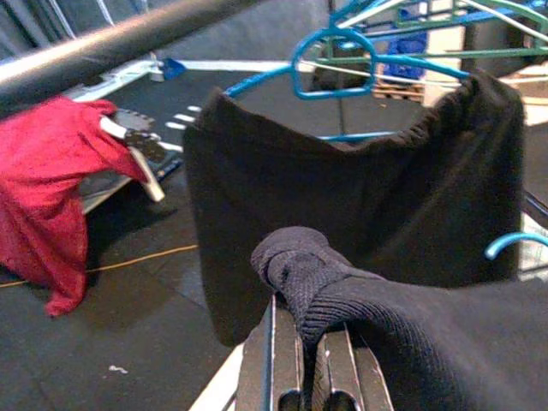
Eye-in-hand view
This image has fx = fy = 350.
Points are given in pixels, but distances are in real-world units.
Question: Any idea how far point x=523, y=122 is from point x=269, y=335? Roughly is fine.
Answer: 378mm

Question: Which one's further back, point x=523, y=122 or point x=343, y=276?
Answer: point x=523, y=122

Question: what depth is point x=316, y=326 at
Roughly is fine.
Answer: 74mm

Question: I'd like the distance from the camera to point x=195, y=371. Roughly is fine.
Answer: 987mm

Question: Judging from the image, how far is point x=8, y=178 from point x=73, y=270? Roughly is fine.
Answer: 357mm

